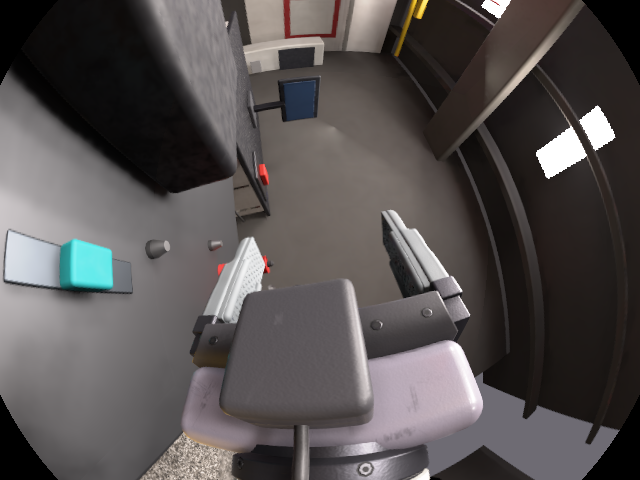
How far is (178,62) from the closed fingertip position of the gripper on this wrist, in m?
0.310

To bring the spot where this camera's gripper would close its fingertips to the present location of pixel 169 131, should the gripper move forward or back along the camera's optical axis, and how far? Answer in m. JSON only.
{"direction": "forward", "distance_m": 0.119}

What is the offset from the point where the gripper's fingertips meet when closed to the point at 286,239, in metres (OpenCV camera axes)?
(-0.406, -0.006, 2.417)

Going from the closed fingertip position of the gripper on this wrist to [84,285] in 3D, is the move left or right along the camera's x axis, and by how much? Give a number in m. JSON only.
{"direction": "left", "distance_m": 0.286}

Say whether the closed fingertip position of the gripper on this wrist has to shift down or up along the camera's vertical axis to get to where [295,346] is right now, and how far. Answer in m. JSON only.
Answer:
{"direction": "down", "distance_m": 0.022}

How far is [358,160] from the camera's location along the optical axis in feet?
9.455

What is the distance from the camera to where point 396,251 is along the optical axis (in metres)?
0.113

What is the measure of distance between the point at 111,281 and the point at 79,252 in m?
0.068

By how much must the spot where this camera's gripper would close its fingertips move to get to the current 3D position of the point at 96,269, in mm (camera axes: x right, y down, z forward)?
(-290, 38, 9)

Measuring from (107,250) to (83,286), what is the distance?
0.070 metres

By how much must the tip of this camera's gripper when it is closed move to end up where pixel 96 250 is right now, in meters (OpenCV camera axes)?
(-0.295, 0.014, 0.014)

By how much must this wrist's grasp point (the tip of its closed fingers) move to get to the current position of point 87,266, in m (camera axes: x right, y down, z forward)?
(-0.289, 0.033, -0.007)

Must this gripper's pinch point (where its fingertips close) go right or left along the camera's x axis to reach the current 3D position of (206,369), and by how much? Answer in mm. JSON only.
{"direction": "left", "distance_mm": 40}

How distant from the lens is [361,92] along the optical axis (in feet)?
10.623

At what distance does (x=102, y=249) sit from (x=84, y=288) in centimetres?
6.3

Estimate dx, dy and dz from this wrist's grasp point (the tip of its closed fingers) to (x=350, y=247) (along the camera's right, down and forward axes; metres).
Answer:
(0.374, 0.092, 2.445)

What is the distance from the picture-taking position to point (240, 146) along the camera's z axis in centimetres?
128.5

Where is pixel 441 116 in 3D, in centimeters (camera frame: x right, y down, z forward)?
(185.7, -188.7, 252.5)

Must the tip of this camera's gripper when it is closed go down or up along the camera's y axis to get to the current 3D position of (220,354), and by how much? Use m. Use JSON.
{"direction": "down", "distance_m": 0.041}

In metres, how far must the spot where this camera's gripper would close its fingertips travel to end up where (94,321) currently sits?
0.359
